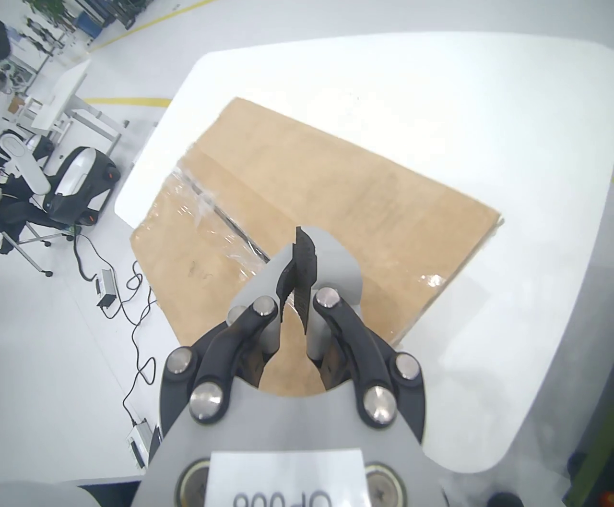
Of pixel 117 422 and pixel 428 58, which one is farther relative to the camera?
pixel 117 422

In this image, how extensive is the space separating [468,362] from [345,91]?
472mm

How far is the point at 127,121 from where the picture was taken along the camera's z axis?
2348 millimetres

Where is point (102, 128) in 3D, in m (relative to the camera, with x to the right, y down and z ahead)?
(-2.049, -1.253, 2.309)

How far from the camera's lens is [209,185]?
0.838 feet

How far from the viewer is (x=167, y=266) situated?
0.836 ft

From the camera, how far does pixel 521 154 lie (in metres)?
0.266

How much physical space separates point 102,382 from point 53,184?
1.614 meters

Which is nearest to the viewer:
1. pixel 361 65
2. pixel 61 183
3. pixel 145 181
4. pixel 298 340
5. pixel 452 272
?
pixel 452 272

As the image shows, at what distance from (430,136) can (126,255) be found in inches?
76.36

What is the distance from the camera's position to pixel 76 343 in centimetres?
159.2

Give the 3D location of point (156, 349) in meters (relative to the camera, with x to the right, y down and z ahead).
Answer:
(-0.782, 0.570, 1.262)

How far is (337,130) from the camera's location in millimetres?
407

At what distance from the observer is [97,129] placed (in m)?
2.127

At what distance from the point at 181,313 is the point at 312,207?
16.8 cm

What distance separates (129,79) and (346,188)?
3886 mm

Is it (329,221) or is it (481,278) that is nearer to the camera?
(329,221)

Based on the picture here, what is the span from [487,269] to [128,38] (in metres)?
5.477

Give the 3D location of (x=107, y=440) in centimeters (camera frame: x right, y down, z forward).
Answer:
(-110.5, 112.8, 123.7)

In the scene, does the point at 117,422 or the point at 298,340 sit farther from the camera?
the point at 117,422

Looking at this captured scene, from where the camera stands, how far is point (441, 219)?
0.145 metres

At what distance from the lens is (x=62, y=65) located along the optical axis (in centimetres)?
400.3

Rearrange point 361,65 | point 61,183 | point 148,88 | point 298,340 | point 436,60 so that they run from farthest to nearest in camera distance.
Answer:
point 148,88
point 61,183
point 361,65
point 436,60
point 298,340
